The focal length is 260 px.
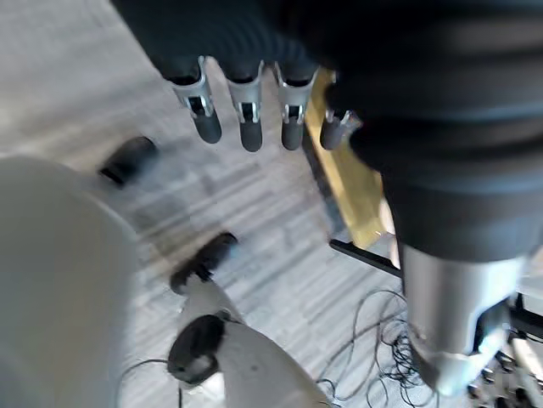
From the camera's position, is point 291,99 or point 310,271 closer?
point 291,99

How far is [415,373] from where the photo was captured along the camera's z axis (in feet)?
3.762

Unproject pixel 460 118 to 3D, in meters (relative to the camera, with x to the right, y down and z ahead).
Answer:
(0.043, -0.024, 0.063)

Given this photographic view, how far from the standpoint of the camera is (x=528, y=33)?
51 mm

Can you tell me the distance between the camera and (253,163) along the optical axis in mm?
711

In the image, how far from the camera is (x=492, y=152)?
64 millimetres

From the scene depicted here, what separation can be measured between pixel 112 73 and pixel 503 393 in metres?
0.825

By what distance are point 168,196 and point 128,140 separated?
149 millimetres

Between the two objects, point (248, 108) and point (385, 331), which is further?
point (385, 331)

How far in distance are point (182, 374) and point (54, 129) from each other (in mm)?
561

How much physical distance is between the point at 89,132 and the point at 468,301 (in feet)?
2.319

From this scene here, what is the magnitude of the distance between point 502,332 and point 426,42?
120 mm

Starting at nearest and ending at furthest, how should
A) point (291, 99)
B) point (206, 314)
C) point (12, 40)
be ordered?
point (291, 99) → point (206, 314) → point (12, 40)

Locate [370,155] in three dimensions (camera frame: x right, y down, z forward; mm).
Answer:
(29, -19, 82)

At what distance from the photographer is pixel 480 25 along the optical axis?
52mm

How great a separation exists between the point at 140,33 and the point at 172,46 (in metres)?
0.012

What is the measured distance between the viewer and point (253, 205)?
28.59 inches

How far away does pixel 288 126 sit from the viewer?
17.7cm

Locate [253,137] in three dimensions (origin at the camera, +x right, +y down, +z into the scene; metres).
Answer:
(-0.017, -0.058, 0.190)

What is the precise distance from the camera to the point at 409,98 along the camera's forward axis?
66 millimetres

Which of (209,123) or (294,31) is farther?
(209,123)

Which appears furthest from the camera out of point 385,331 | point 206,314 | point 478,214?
point 385,331

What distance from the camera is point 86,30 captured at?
1.821 ft
